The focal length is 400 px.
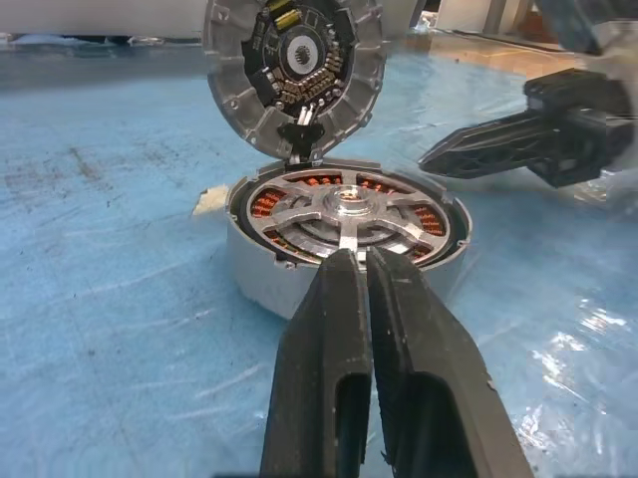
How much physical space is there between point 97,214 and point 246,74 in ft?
0.340

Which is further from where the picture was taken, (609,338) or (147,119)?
(147,119)

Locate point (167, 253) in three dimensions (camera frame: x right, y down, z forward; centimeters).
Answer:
(-6.7, 0.6, 17.3)

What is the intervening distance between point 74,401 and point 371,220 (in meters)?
0.109

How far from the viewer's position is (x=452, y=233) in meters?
0.149

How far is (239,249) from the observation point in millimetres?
139

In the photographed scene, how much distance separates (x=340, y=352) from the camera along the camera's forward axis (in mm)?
63

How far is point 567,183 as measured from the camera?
23.2cm

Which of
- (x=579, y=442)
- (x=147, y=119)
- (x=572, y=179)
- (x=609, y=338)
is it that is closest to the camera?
(x=579, y=442)

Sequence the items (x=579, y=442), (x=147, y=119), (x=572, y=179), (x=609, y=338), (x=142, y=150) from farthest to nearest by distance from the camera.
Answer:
(x=147, y=119), (x=142, y=150), (x=572, y=179), (x=609, y=338), (x=579, y=442)

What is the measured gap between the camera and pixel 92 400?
0.111m

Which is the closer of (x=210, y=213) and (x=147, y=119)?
(x=210, y=213)

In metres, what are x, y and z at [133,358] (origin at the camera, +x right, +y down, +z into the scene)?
(-0.060, 0.038, 0.124)

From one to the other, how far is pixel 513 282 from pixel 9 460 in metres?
0.192

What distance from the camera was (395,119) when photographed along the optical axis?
374 millimetres

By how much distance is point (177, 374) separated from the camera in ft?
0.396

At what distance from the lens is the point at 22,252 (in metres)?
0.166

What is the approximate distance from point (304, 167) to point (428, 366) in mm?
132

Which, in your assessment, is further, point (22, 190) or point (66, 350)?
point (22, 190)

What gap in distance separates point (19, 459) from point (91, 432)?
0.015 metres

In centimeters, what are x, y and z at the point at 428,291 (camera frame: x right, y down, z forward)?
(2.1, 1.0, 7.8)

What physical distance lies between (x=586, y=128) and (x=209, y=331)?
21.4cm

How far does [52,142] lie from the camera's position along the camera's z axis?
0.265 meters
